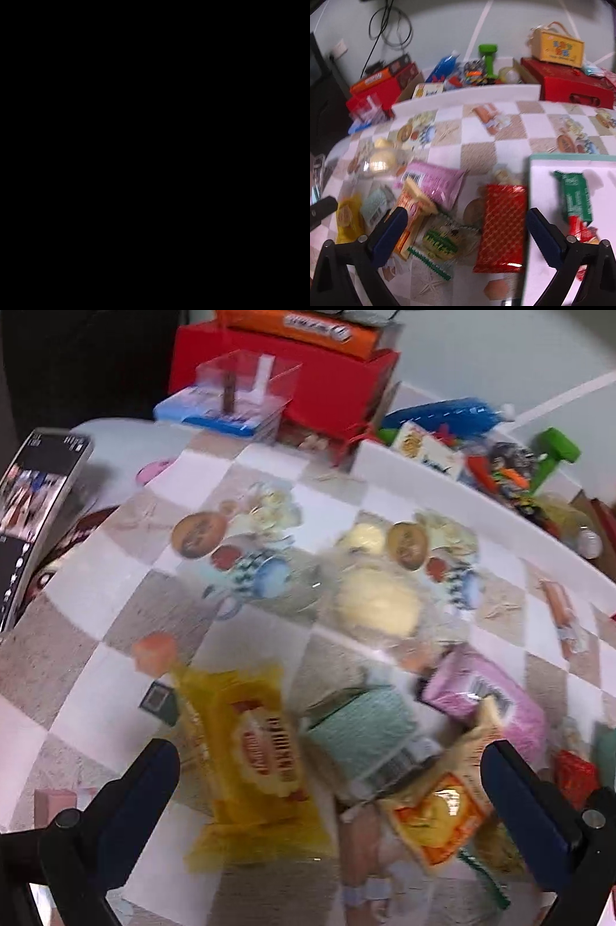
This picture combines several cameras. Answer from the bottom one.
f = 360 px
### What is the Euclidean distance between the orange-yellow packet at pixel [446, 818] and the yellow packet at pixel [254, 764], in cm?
10.7 cm

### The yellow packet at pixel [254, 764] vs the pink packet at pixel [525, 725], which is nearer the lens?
the yellow packet

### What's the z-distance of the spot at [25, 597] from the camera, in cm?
19.7 cm

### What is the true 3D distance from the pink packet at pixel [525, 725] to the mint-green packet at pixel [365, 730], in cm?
11.5 cm

